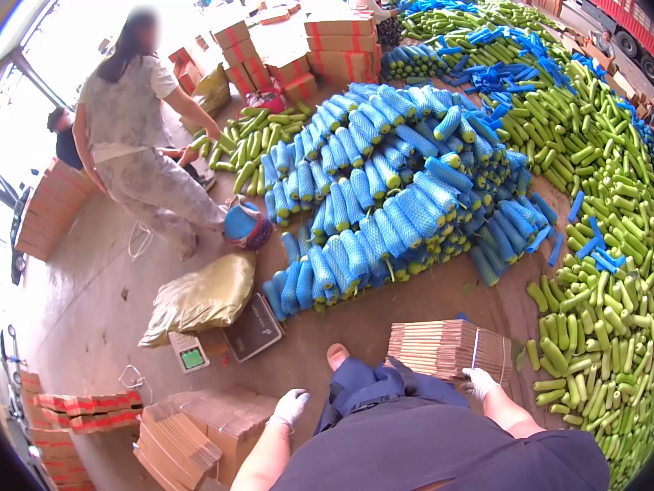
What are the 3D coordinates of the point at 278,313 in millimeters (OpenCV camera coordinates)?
(-257, 357, 1275)

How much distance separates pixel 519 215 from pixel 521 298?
17.41 inches

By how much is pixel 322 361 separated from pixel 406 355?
0.56 m

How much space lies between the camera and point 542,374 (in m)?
0.81

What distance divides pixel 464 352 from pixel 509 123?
1477mm

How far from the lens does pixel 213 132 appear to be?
1.14 m

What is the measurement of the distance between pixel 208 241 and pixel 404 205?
1.22 meters

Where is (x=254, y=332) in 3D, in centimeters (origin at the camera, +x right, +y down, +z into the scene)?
(-37.6, 45.0, 120.8)

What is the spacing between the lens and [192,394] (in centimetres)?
87.5

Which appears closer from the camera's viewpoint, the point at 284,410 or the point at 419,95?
the point at 284,410

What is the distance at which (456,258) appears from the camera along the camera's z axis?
117.2cm

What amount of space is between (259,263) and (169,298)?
60.0 centimetres

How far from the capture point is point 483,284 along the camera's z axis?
1094 millimetres

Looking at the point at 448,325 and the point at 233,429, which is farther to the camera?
the point at 233,429

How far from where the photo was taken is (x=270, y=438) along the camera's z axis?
36.4cm

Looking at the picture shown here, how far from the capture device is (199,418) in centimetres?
70.7

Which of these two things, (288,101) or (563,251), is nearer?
(563,251)

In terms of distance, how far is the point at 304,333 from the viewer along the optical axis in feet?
4.09

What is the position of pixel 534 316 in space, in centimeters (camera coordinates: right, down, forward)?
(107.0, 38.0, 93.5)

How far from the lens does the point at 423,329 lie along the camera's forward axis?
0.75 metres

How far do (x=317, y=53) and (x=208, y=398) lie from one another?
2.27 metres

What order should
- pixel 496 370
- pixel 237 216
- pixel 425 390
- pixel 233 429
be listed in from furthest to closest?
pixel 237 216 > pixel 233 429 > pixel 496 370 > pixel 425 390

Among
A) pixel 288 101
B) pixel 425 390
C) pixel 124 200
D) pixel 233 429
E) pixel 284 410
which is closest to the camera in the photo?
pixel 425 390
